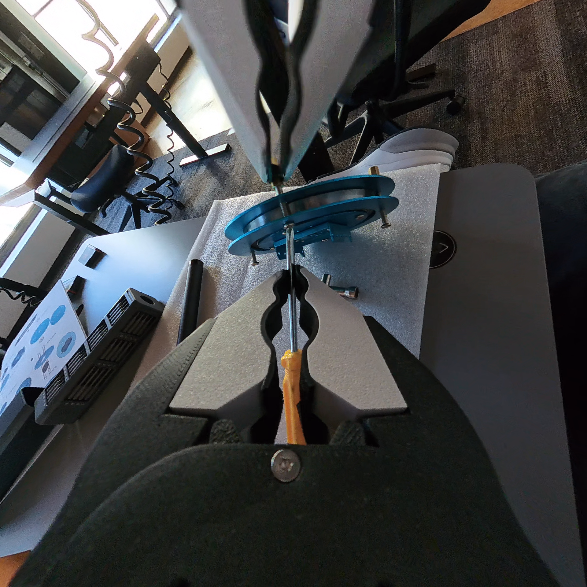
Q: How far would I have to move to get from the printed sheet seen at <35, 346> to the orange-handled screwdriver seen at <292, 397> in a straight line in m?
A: roughly 0.521m
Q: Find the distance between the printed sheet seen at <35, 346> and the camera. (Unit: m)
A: Looks like 0.415m.
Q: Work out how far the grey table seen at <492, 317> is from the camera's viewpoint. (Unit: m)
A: Roughly 0.154m from the viewpoint.
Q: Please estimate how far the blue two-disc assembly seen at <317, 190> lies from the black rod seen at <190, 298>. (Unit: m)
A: Somewhere around 0.203m.
